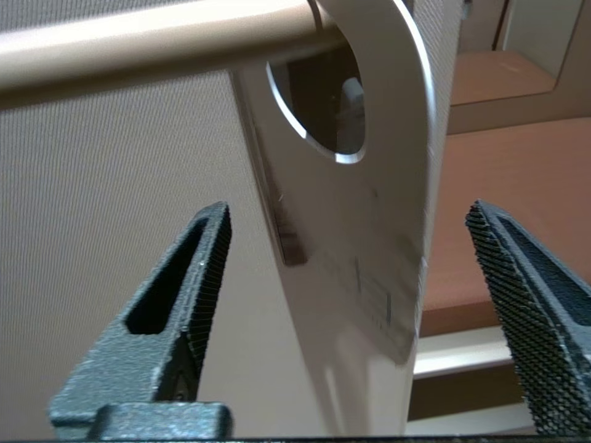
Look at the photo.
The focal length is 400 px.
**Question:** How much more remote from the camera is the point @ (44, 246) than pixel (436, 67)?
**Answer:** 1.7 in

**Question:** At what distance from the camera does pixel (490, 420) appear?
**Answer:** 34.2 in

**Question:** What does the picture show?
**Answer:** A close-up from between two dark gripper fingers of a shiny beige bar and a rounded piece with a hole, with a ribbed beige surface on the left and reddish-brown surfaces on the right.

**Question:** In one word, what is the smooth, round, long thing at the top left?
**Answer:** Bar

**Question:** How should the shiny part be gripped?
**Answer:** Gently, to avoid scratching it.

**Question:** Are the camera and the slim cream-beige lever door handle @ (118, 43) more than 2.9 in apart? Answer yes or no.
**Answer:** Yes

